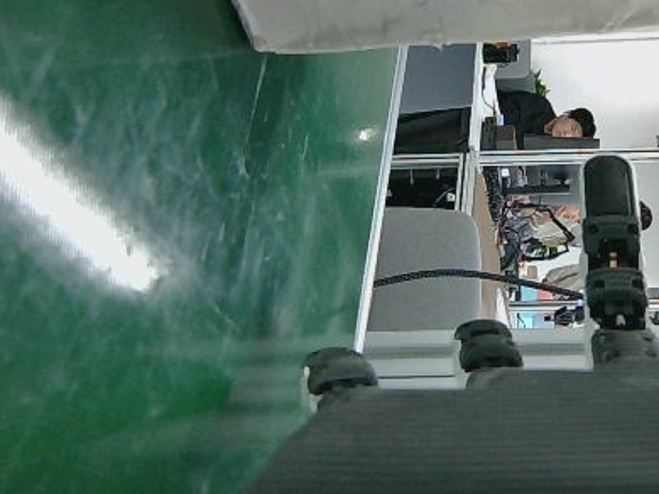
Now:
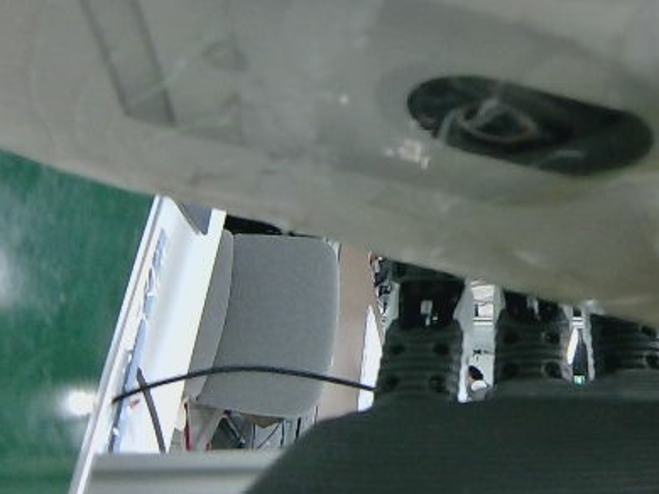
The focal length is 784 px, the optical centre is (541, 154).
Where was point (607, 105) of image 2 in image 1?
moved
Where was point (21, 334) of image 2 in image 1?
[323, 138]
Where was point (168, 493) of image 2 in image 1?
[415, 372]
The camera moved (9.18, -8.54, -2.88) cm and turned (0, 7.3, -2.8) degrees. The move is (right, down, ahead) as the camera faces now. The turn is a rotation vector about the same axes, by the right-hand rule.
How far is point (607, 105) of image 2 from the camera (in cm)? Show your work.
Match in image 1: it moved, so can't triangulate
Depth by eye ≈ 9.5 cm
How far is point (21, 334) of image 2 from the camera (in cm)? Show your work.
Match in image 1: (323, 138)
Lens distortion: small
With the camera's turn undone = (323, 138) rotated by (0, -7.3, 2.8) degrees = (212, 124)
Shift in y = 124 - 334 = -210 px
Pixels from centre = 124 - 154 = -30 px
Depth = (focal length · move down - pixels from centre · move ahead) / shift = (784 · (-8.54) - (-30) · (-2.88)) / (-210) = (-6695.36 - 86.4) / (-210) = -6781.76 / (-210) = 32.3 cm
